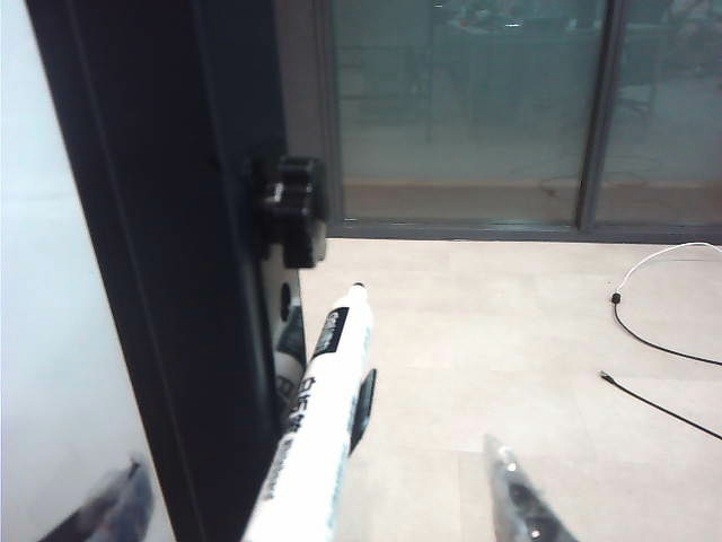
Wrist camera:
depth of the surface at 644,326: 164 centimetres
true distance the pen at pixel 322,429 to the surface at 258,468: 2 centimetres
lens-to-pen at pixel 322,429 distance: 11 centimetres
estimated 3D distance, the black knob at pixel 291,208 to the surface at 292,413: 5 centimetres
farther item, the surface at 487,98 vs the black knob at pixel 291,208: the surface at 487,98
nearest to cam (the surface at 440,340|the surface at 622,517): the surface at 622,517
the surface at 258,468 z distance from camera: 12 centimetres
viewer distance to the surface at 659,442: 121 centimetres
